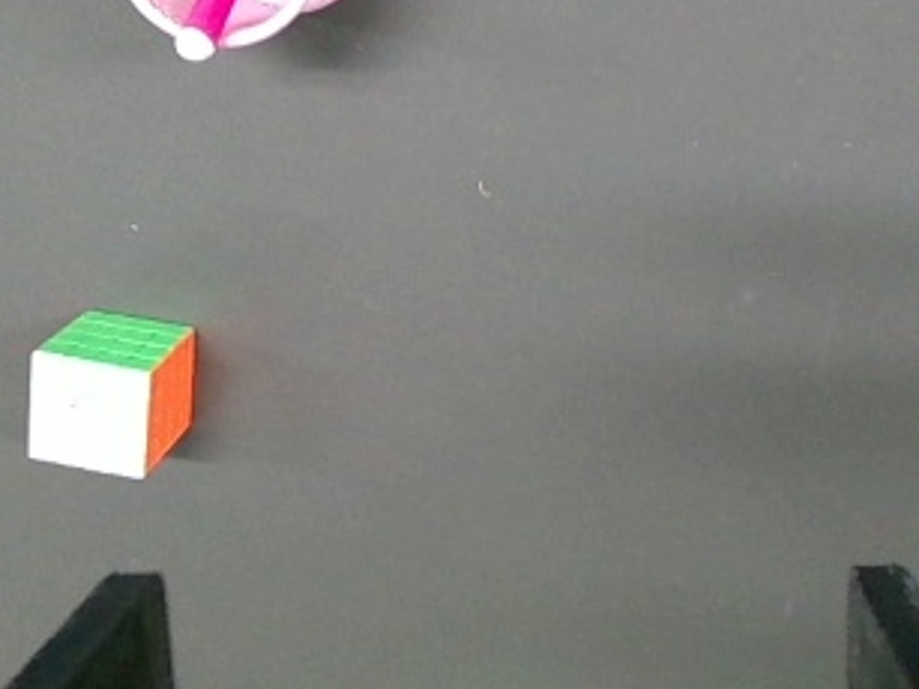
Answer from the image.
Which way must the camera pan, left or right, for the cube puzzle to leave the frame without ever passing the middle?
right
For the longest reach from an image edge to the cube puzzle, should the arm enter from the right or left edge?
right
